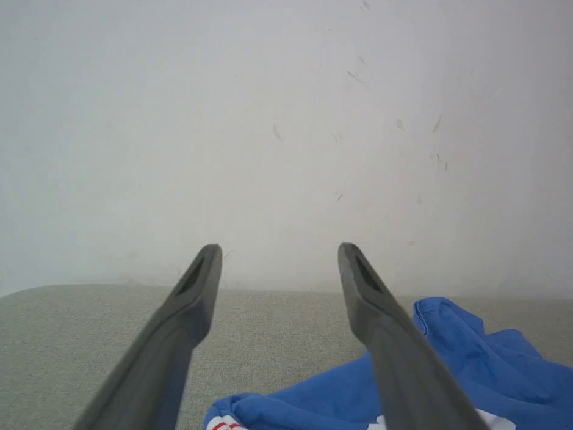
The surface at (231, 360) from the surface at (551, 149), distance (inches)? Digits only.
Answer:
24.6
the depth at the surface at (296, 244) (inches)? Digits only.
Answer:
22.5
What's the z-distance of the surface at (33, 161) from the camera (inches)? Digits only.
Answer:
19.9
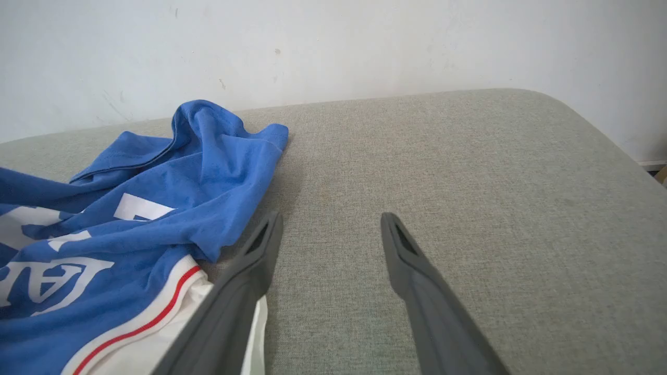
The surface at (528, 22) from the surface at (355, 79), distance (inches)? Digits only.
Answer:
11.6
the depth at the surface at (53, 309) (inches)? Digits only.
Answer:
7.2
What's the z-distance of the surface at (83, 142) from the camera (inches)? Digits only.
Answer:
15.2
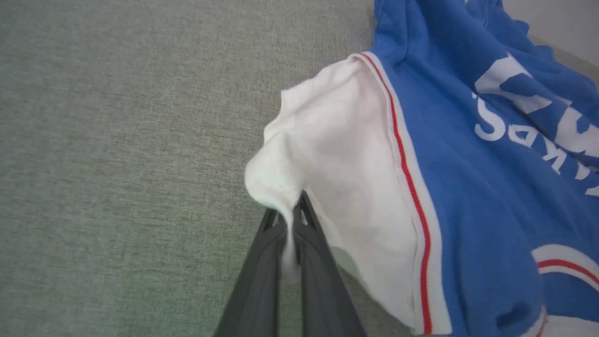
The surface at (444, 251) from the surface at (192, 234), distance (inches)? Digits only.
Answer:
5.2
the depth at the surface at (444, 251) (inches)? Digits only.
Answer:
4.9
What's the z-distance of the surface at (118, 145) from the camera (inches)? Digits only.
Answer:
4.7
